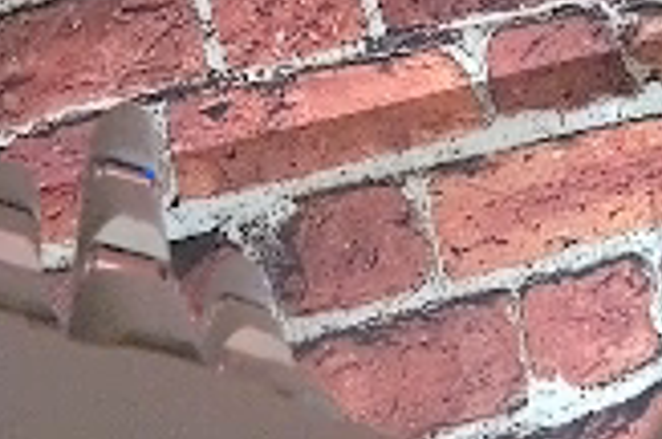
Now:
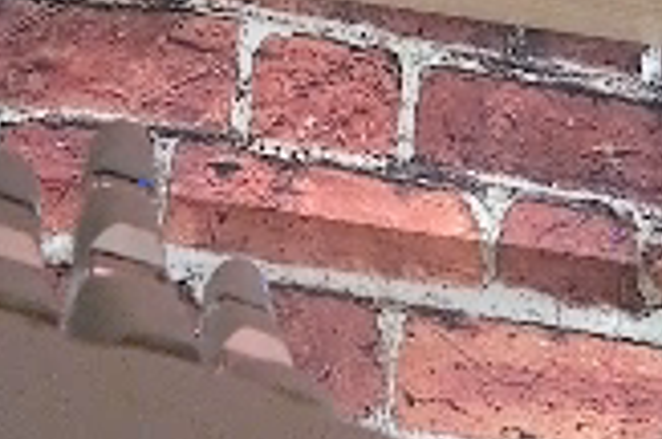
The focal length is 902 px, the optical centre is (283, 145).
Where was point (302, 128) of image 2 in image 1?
[275, 45]
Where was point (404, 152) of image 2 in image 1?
[376, 29]
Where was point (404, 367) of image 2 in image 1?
[442, 225]
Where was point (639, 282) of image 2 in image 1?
[625, 65]
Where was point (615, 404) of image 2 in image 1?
[638, 181]
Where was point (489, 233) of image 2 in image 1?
[477, 74]
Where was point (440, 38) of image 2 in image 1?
out of view
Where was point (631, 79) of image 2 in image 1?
out of view
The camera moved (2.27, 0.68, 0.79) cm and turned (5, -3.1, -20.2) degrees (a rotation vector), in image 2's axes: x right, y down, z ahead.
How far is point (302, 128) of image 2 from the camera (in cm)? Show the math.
Same point in image 1: (275, 45)
Lens distortion: small, but non-square pixels can throw off triangulation
Depth ≈ 49.4 cm
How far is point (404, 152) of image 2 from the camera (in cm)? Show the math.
Same point in image 1: (376, 29)
Lens distortion: small, but non-square pixels can throw off triangulation
Depth ≈ 49.8 cm
